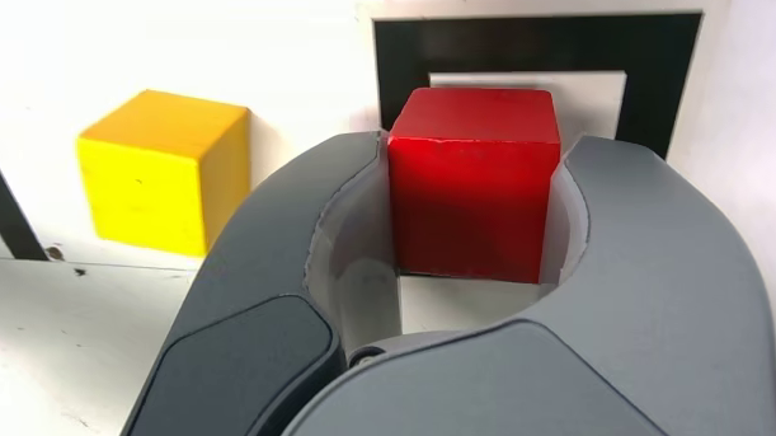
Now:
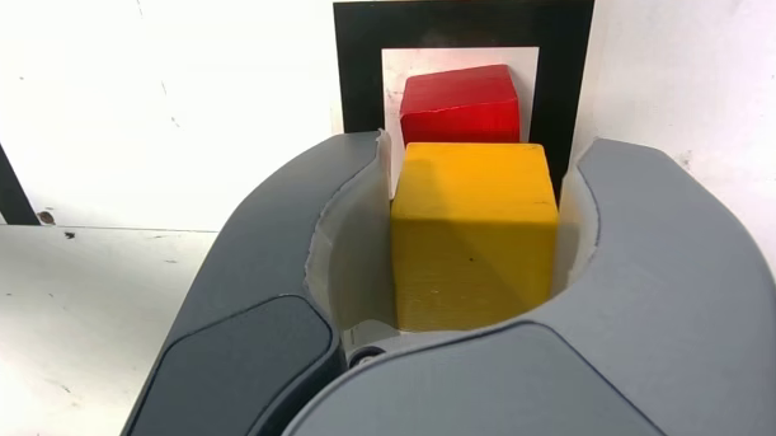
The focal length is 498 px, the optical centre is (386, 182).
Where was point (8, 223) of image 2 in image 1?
[14, 257]
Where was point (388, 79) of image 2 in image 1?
hidden
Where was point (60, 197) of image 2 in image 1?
[69, 232]
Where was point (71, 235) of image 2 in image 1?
[82, 272]
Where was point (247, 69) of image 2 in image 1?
[271, 97]
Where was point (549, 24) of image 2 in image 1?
[641, 45]
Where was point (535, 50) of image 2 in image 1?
[621, 76]
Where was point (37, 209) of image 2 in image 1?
[45, 244]
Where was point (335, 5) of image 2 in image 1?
[375, 22]
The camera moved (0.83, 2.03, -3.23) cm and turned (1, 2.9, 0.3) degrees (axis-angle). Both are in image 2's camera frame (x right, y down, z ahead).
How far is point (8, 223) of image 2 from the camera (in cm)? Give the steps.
In image 1: (14, 257)
Lens distortion: small
With the camera's turn undone = (14, 257) rotated by (-1, -2.9, -0.3) degrees = (-28, 271)
Shift in y = 271 - 223 = 48 px
Pixels from centre = 271 - 182 = 89 px
Depth = (focal length × move down - pixels from centre × move ahead) / shift = (498 × 2.03 - 89 × (-3.23)) / 48 = (1010.94 - (-287.47)) / 48 = 1298.41 / 48 = 27.1 cm
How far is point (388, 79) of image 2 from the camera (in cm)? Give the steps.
In image 1: hidden, so can't triangulate
Depth ≈ 20.4 cm
